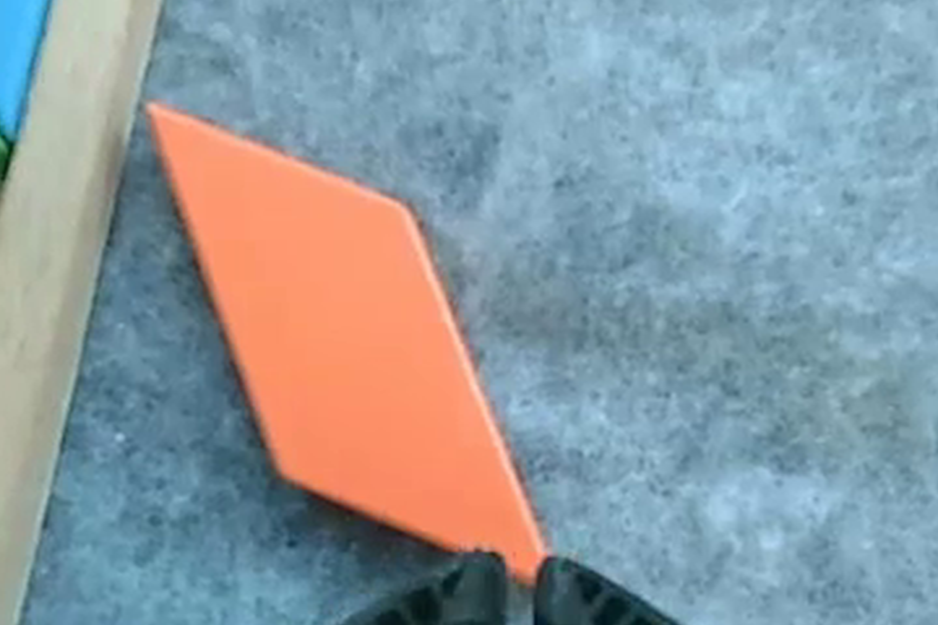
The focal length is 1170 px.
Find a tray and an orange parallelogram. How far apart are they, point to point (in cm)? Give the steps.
Tray: pixel (50, 259), depth ≈ 13.8 cm
Orange parallelogram: pixel (337, 342), depth ≈ 13.5 cm
Offset across the image ≈ 3.5 cm
Depth offset = 13.8 - 13.5 = 0.3 cm
Distance = sqrt(offset across the image^2 + depth offset^2) = sqrt(3.5^2 + 0.3^2) = 3.5 cm
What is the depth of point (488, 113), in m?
0.153
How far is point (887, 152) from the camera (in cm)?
15.7
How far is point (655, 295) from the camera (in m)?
0.150
